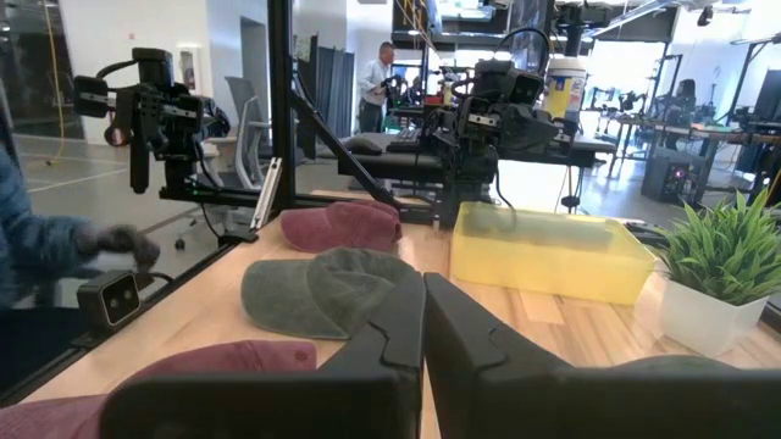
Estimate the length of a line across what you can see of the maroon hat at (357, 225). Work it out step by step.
Actual span: about 18.9 cm
Edge pixels: (282, 227), (399, 225)
Span in pixels = sqrt((399 - 282)^2 + (227 - 225)^2) = 117 px
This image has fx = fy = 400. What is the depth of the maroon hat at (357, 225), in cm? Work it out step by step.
Distance = focal length * actual span / span in pixels = 400 * 18.9 / 117 = 64.6 cm
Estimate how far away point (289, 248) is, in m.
0.625
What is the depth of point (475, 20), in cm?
398.5
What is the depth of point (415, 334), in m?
0.070
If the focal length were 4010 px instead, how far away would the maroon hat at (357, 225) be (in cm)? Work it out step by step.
Distance = focal length * actual span / span in pixels = 4010 * 18.9 / 117 = 647.8 cm
